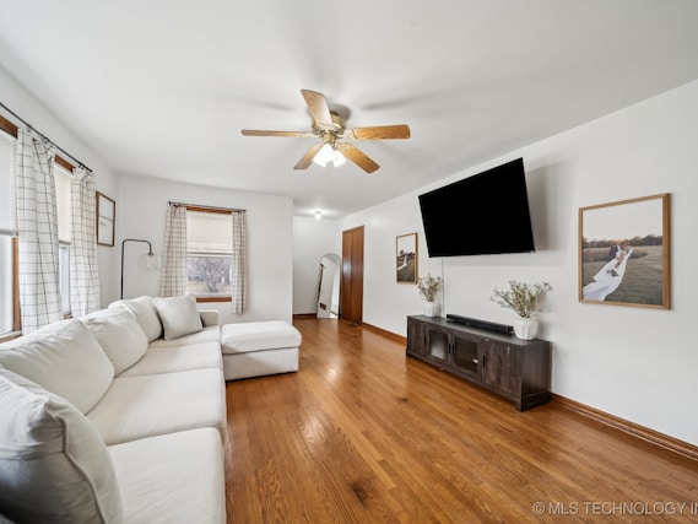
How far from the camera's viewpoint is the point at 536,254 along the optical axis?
108 inches

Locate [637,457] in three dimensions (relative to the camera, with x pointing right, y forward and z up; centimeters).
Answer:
(191, 180, -129)

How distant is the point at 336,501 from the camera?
1.50m

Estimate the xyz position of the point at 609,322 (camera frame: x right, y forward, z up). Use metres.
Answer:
(2.09, 2.19, -0.48)

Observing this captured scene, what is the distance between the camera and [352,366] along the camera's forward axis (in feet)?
11.4

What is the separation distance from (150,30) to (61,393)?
1.84m

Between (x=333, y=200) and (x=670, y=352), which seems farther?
(x=333, y=200)

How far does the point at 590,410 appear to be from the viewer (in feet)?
7.47

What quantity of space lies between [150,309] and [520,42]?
364 centimetres

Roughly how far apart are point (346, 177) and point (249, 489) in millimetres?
3359

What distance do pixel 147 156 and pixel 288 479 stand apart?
3617 millimetres

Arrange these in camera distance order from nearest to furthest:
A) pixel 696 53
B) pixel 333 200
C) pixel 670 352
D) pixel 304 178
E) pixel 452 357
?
1. pixel 696 53
2. pixel 670 352
3. pixel 452 357
4. pixel 304 178
5. pixel 333 200

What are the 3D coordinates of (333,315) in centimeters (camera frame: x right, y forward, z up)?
(-36, 701, -131)

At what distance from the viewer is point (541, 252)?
270 cm

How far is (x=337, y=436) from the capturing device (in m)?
2.05

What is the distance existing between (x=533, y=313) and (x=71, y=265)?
14.2 ft

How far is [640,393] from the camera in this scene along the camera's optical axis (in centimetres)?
201

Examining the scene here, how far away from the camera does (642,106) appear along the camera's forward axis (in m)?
2.04

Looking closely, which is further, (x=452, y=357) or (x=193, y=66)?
(x=452, y=357)

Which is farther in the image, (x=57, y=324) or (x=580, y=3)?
(x=57, y=324)

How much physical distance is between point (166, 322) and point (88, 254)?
989 millimetres

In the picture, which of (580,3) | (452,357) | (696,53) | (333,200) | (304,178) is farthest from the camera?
(333,200)

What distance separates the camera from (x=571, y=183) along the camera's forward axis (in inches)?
97.4
